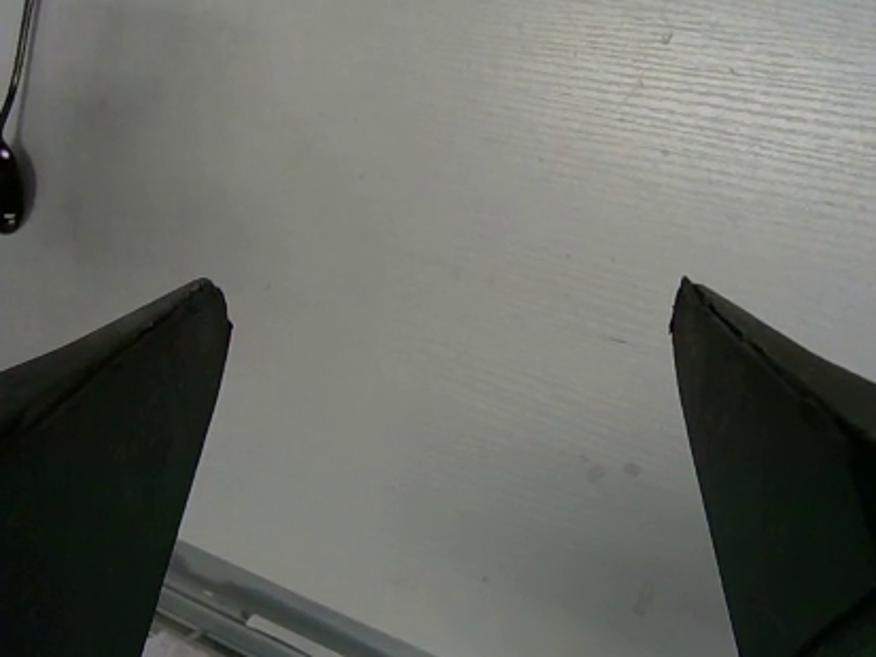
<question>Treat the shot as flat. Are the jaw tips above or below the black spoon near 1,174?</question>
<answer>Below</answer>
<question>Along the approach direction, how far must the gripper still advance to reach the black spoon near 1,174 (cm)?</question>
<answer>21.8</answer>
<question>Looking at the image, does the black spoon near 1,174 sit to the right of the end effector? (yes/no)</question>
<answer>No</answer>
